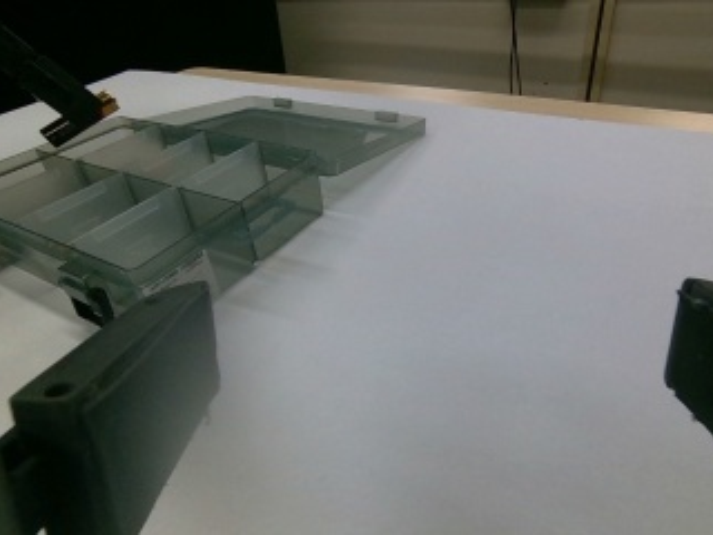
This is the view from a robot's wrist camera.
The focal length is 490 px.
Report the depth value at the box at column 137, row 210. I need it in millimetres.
The camera is separated from the box at column 137, row 210 by 255 mm.
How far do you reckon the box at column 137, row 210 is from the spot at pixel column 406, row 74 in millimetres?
Taking depth into account, the box at column 137, row 210 and the spot at pixel column 406, row 74 are 1503 mm apart.
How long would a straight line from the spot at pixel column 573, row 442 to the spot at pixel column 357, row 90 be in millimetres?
The spot at pixel column 573, row 442 and the spot at pixel column 357, row 90 are 501 mm apart.
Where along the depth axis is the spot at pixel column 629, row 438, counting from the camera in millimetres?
Measured from the camera, the spot at pixel column 629, row 438 is 161 mm away.
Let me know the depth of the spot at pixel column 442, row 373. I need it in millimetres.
The spot at pixel column 442, row 373 has a depth from the camera of 196 mm.
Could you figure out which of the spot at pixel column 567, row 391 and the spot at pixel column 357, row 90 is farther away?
Of the spot at pixel column 567, row 391 and the spot at pixel column 357, row 90, the more distant from the viewpoint is the spot at pixel column 357, row 90.
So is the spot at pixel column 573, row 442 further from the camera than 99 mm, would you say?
Yes.
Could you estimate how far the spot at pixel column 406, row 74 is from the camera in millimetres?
The photo places the spot at pixel column 406, row 74 at a depth of 1599 mm.
